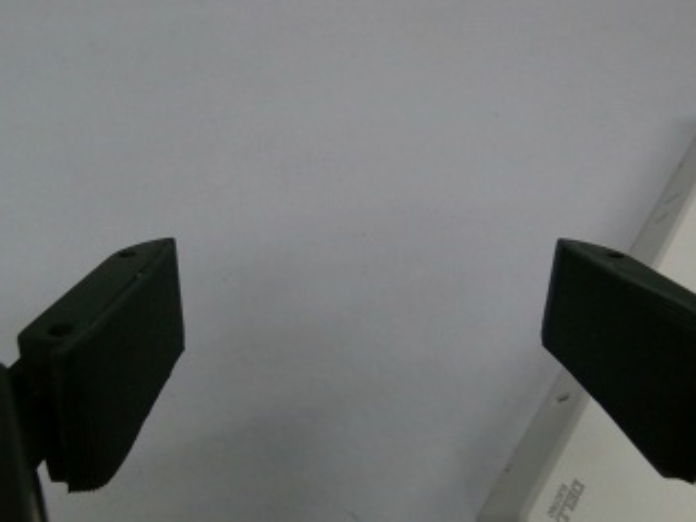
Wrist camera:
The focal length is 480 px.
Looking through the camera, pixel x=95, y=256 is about 15.9 cm away.
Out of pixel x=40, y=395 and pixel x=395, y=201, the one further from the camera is pixel x=395, y=201.
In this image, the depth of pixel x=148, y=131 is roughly 18.8 cm.
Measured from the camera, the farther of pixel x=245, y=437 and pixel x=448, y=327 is pixel x=448, y=327.
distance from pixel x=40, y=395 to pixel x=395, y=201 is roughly 14.3 cm
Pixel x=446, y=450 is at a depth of 14.3 cm.
